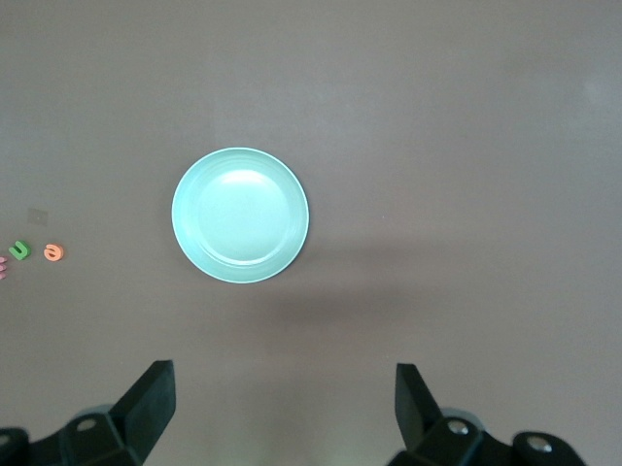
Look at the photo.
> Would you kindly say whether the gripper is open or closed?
The gripper is open, with its two black fingers spread apart.
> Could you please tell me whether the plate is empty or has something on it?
It is empty.
> How far does the point at 211,366 lie from the point of view of this shot? Use millimetres.
606 mm
> Depth to the green plate located at 240,216, please. Use millimetres.
566 mm
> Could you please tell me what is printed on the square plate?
The plate is actually round, and it appears plain with no print on it.
